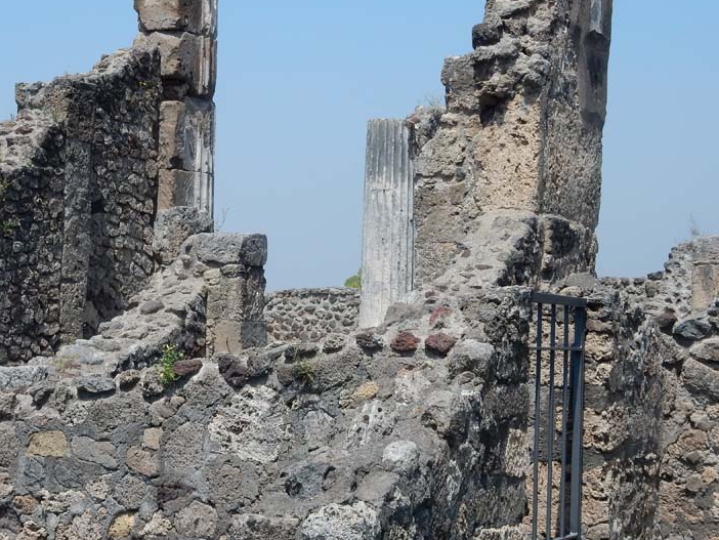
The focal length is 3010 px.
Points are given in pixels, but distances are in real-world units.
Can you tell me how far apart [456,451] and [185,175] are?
1660cm

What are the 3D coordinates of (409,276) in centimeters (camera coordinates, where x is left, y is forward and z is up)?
(-59, 3571, -7)

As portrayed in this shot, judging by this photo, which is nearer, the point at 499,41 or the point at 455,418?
the point at 455,418

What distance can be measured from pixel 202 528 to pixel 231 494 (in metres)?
0.19

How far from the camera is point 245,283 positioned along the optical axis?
21.9 m

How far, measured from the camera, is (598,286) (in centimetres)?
1524

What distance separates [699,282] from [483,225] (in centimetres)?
1367

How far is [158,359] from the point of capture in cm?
1783

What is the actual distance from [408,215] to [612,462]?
70.6 feet

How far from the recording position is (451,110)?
20.4 m

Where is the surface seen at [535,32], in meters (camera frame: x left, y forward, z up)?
(-1.16, 19.96, 1.58)

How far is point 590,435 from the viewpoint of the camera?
568 inches

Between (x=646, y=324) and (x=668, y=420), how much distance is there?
0.50 m

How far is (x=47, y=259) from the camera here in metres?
23.9

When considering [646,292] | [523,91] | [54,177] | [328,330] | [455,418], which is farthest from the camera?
[328,330]

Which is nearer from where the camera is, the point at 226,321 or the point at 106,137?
the point at 226,321

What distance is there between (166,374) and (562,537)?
6.68 ft

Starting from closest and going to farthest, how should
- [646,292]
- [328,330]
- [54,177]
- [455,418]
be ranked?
[455,418], [54,177], [646,292], [328,330]

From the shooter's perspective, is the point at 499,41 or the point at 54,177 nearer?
the point at 499,41

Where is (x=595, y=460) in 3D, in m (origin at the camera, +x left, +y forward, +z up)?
(-1.13, 14.43, -0.91)

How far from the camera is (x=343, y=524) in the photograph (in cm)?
1057

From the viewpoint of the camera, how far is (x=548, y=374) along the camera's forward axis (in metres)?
14.7

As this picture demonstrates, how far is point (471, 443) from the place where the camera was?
40.3 feet
